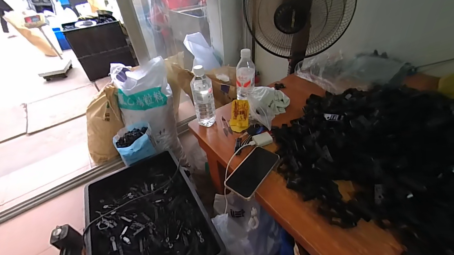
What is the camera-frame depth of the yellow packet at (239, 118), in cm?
67.2
